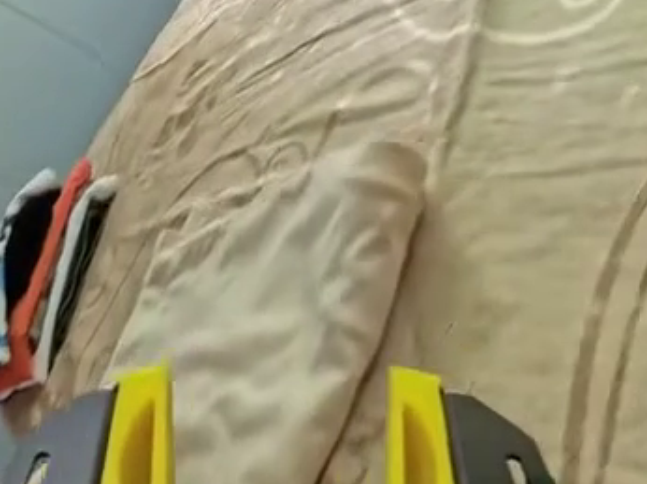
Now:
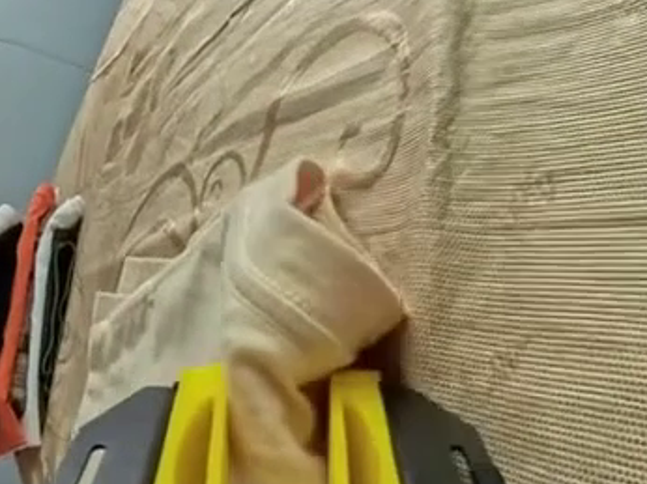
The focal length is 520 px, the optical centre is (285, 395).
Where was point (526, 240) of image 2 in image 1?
[492, 179]
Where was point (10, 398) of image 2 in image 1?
[27, 335]
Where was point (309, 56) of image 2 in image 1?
[367, 83]
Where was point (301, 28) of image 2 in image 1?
[362, 64]
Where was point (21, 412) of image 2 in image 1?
[34, 349]
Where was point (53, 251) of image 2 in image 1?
[86, 216]
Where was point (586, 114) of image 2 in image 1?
[529, 125]
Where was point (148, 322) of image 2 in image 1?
[217, 245]
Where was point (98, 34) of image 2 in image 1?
[138, 40]
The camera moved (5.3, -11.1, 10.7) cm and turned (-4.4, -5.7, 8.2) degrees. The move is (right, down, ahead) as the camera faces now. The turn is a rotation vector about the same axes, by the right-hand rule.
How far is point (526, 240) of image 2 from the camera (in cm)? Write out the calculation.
Same point in image 1: (492, 179)
Lens distortion: too large to triangulate
Depth ≈ 13.1 cm
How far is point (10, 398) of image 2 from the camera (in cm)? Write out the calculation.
Same point in image 1: (27, 335)
Lens distortion: too large to triangulate
Depth ≈ 72.0 cm
